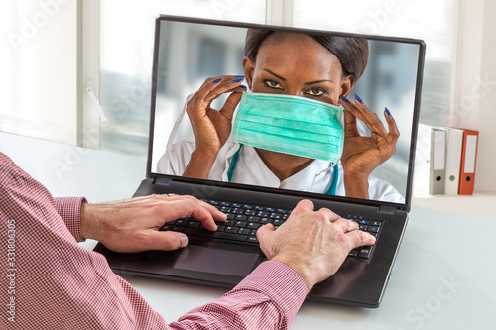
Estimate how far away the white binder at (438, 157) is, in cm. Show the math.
Edge pixels: (438, 128), (437, 195)
Real size ≈ 29.5 cm
Size in pixels = √((438 - 437)² + (195 - 128)²) = 67 px
Focal length ≈ 650 px
Distance from the camera = focal length · real size / size in pixels = 650 · 29.5 / 67 = 286.2 cm
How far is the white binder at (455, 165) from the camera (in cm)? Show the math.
Edge pixels: (455, 128), (452, 196)
Real size ≈ 29.5 cm
Size in pixels = √((455 - 452)² + (196 - 128)²) = 68 px
Distance from the camera = focal length · real size / size in pixels = 650 · 29.5 / 68 = 282.0 cm
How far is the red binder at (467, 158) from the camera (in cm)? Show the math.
Edge pixels: (471, 129), (465, 195)
Real size ≈ 28.8 cm
Size in pixels = √((471 - 465)² + (195 - 129)²) = 66 px
Distance from the camera = focal length · real size / size in pixels = 650 · 28.8 / 66 = 283.6 cm
